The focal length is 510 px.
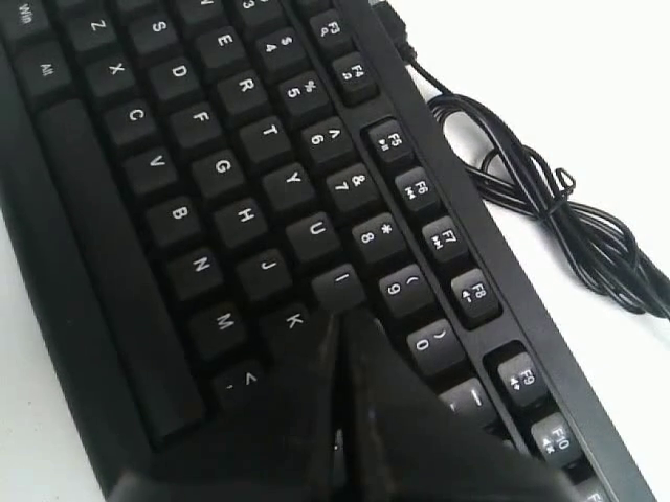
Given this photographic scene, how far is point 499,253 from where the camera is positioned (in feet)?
0.55

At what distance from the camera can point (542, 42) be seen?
21.6 cm

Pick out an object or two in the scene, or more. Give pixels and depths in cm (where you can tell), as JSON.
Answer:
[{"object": "keyboard", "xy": [200, 188], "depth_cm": 16.6}, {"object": "thin black cable", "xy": [544, 209]}]

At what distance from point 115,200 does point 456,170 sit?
0.11m

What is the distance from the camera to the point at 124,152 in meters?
0.17

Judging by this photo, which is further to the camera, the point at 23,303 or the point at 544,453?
the point at 23,303

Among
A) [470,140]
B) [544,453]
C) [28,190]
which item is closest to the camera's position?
[544,453]

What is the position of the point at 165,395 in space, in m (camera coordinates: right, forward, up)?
(-0.049, 0.151, -0.048)

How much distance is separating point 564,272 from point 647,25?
120mm

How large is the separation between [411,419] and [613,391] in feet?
0.46

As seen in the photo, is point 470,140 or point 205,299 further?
point 470,140

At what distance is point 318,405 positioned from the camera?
0.244 feet

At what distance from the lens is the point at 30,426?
0.543 feet

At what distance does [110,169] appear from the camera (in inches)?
6.65

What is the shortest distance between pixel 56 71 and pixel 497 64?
165 millimetres

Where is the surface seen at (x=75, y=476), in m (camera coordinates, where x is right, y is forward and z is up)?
(-0.081, 0.163, -0.077)

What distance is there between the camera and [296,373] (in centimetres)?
8.5

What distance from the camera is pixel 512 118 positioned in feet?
0.67
